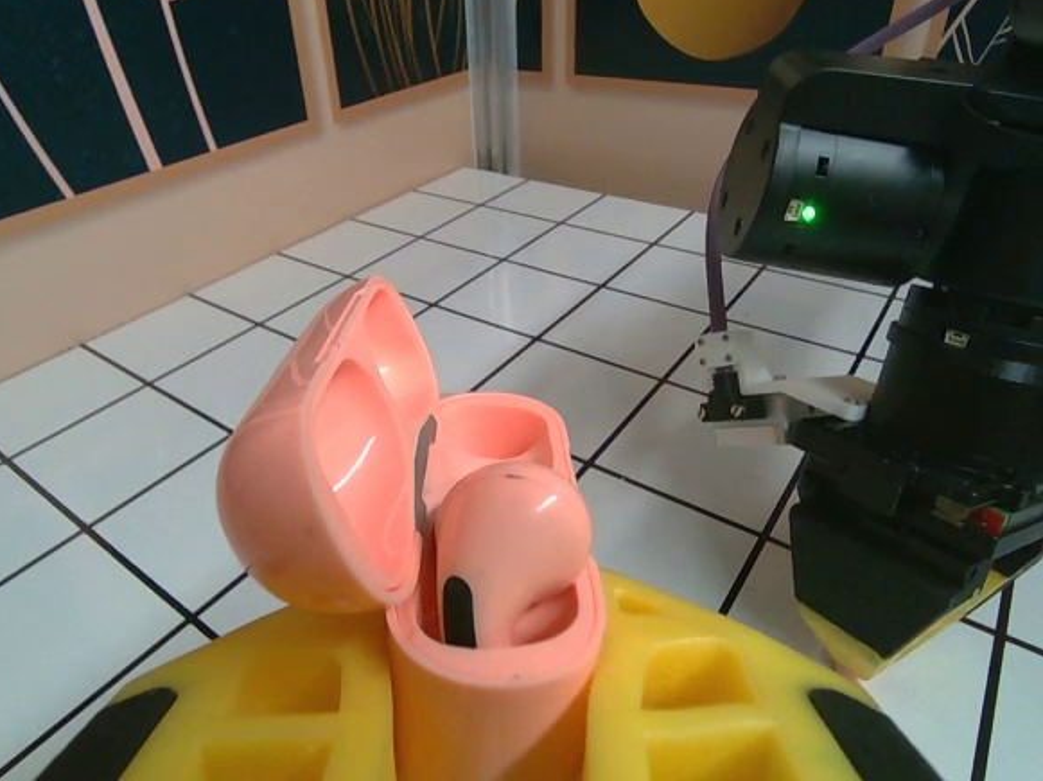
The width across the salmon-pink earbud works out to 15 mm.
The distance between the lens and the salmon-pink earbud is 66 mm.
From where the picture was taken, the salmon-pink charging case is about 56 mm away.
